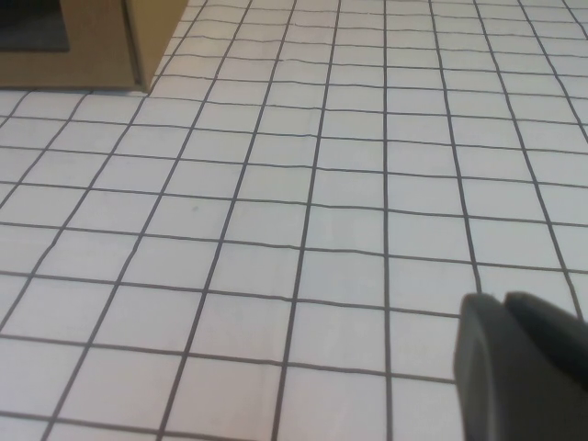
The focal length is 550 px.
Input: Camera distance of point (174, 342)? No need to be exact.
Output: 27 centimetres.
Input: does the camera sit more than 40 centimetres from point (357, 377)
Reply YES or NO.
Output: NO.
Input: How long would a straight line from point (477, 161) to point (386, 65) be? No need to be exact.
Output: 14 centimetres.
